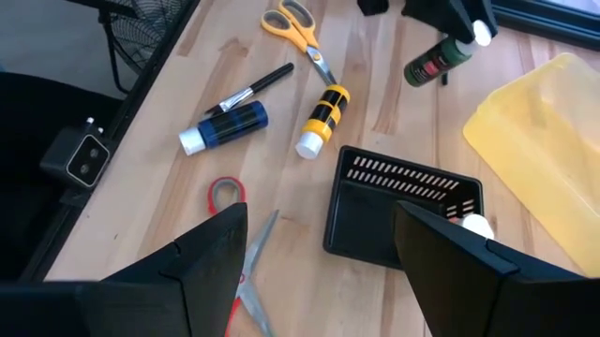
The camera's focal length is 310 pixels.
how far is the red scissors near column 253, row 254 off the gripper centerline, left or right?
About 5.5 cm left, I think.

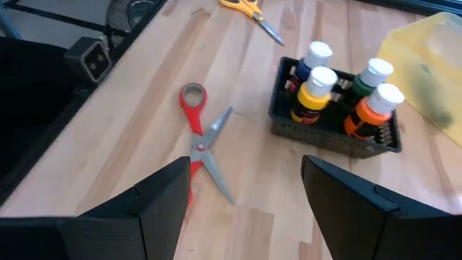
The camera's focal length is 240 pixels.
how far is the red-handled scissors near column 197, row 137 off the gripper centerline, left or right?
About 5.1 cm left, I think.

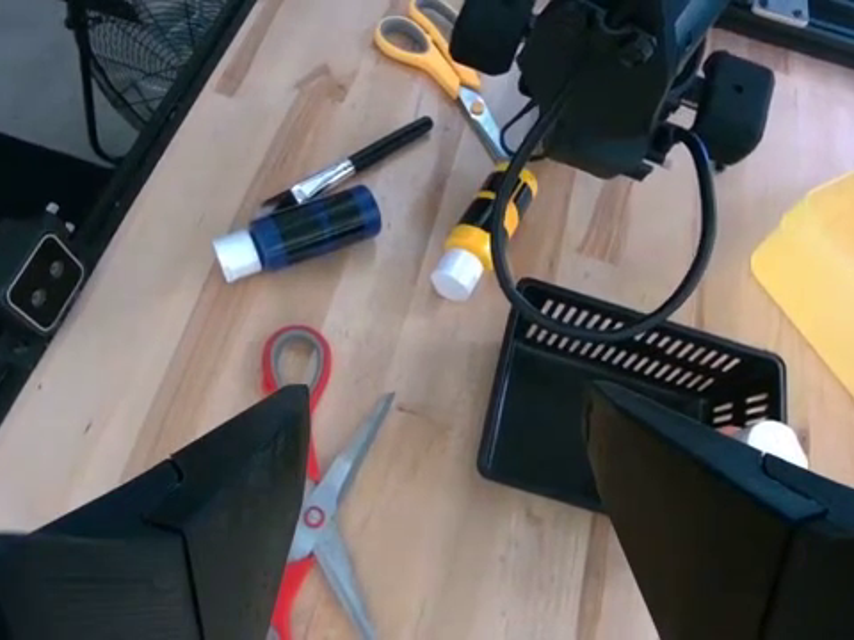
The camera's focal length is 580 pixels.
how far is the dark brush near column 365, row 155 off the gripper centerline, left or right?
About 3.8 cm left, I think.

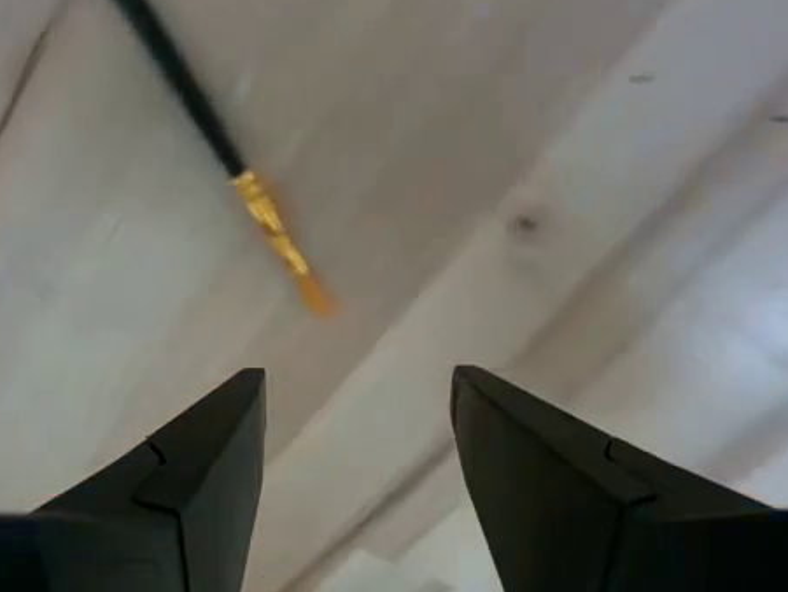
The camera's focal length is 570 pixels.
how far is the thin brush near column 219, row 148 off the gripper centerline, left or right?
About 3.0 cm left, I think.

